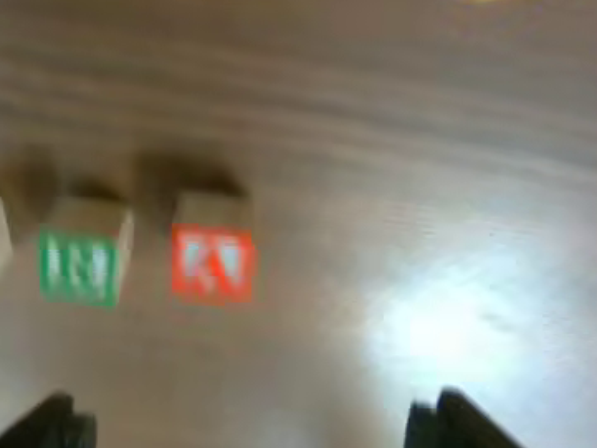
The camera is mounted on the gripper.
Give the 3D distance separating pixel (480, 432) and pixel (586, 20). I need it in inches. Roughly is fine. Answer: Around 6 inches.
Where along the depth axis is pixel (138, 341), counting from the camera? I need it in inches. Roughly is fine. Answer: Around 10 inches.
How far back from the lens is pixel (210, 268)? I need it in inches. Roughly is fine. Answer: Around 8 inches.
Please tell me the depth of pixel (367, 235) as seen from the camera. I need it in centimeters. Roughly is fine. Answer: Around 23 centimeters.
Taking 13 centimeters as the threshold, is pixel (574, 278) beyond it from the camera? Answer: Yes.
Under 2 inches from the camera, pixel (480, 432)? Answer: No.
